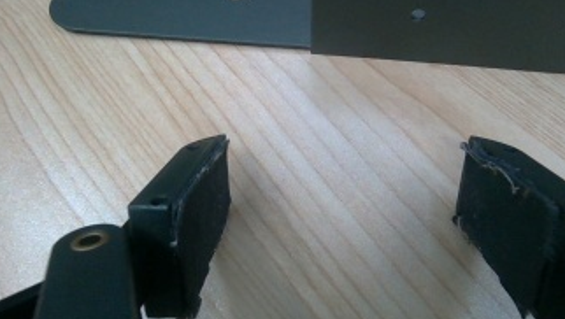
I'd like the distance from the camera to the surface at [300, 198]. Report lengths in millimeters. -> 109 mm
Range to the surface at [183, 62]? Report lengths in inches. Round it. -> 5 in
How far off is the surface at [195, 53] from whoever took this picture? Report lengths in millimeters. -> 137 mm
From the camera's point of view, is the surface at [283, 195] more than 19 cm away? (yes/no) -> no
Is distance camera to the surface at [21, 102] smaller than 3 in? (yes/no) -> no
